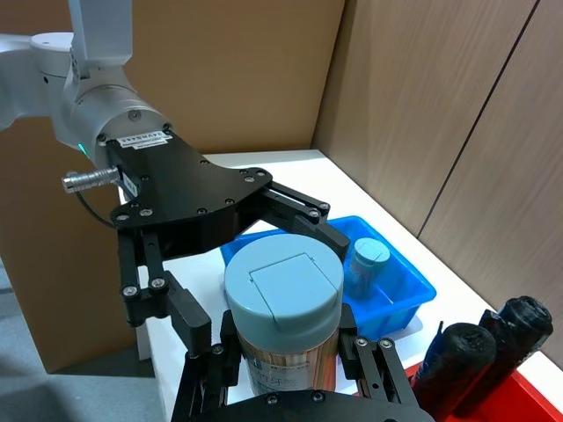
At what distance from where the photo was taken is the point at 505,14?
47.3 cm

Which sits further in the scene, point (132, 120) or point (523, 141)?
point (523, 141)

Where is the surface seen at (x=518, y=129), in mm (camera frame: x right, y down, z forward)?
(332, -114, 478)

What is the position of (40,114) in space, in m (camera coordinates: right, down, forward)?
(-0.207, -0.084, 0.297)

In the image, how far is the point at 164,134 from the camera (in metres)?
0.228

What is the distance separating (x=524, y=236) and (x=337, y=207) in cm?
31.8

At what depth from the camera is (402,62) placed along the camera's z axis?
633mm

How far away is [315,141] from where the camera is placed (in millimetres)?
906

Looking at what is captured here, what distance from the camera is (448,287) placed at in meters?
0.564

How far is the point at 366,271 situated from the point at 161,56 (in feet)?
1.709

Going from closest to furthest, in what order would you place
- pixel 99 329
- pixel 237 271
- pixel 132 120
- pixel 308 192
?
pixel 237 271 < pixel 132 120 < pixel 308 192 < pixel 99 329

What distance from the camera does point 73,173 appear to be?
0.643 ft

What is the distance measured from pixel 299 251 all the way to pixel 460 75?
1.765 feet

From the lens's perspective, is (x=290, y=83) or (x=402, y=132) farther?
(x=290, y=83)

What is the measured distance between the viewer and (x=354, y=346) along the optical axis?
140 mm

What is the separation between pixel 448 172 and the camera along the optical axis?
0.584 meters

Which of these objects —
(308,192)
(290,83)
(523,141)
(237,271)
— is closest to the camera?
(237,271)

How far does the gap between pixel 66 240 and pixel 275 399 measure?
0.774 m

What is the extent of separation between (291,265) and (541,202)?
482 millimetres

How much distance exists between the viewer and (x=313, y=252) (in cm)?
13.9

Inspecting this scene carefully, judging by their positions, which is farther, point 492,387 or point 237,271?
point 492,387

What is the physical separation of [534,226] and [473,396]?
0.257 meters

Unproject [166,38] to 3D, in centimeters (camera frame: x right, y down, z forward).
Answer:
(-20.3, -31.1, 61.7)
